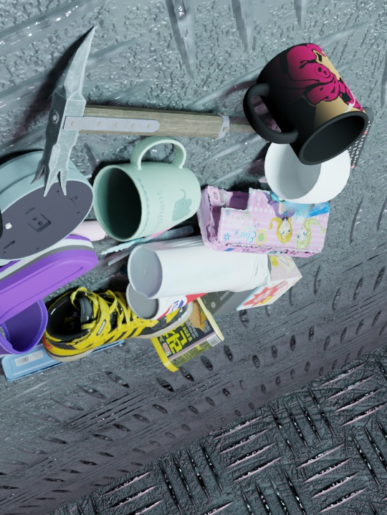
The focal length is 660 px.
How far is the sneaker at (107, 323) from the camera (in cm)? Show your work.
Edges: (43, 344), (192, 302)
Real size across the line of sight ~ 23.1 cm
Apparent size = sqrt((192 - 43)**2 + (344 - 302)**2) = 155 px
Distance = focal length * real size / apparent size = 660 * 23.1 / 155 = 98.4 cm
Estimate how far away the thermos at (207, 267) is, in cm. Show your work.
Edges: (127, 271), (268, 259)
Real size across the line of sight ~ 19.6 cm
Apparent size = sqrt((268 - 127)**2 + (271 - 259)**2) = 142 px
Distance = focal length * real size / apparent size = 660 * 19.6 / 142 = 91.1 cm
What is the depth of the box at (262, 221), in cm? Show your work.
Edges: (197, 214), (327, 225)
Real size across the line of sight ~ 18.1 cm
Apparent size = sqrt((327 - 197)**2 + (225 - 214)**2) = 130 px
Distance = focal length * real size / apparent size = 660 * 18.1 / 130 = 91.9 cm
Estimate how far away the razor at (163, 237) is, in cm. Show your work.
Edges: (118, 271), (193, 225)
Real size across the line of sight ~ 12.9 cm
Apparent size = sqrt((193 - 118)**2 + (271 - 225)**2) = 88 px
Distance = focal length * real size / apparent size = 660 * 12.9 / 88 = 96.8 cm
